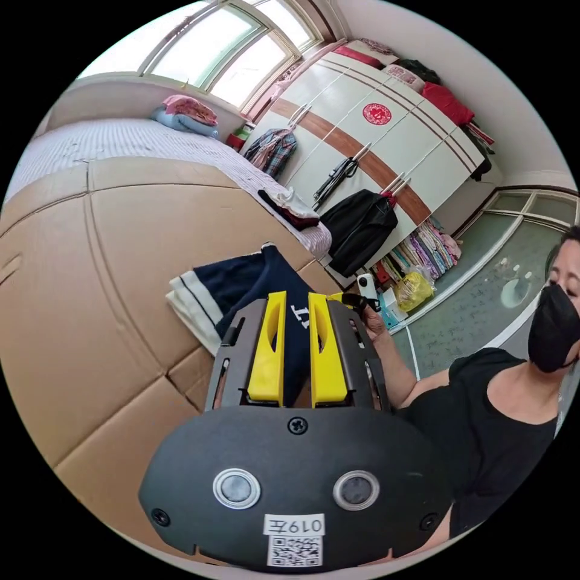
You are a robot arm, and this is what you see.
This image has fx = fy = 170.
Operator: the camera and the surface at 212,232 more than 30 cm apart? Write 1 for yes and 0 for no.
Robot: 1
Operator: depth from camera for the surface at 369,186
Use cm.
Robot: approx. 183.1 cm
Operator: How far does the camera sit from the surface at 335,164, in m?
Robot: approx. 1.886 m
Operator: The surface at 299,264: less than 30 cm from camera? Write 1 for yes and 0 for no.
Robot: 0
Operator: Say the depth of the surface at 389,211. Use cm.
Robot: approx. 173.9 cm
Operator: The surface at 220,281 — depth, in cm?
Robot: approx. 33.5 cm
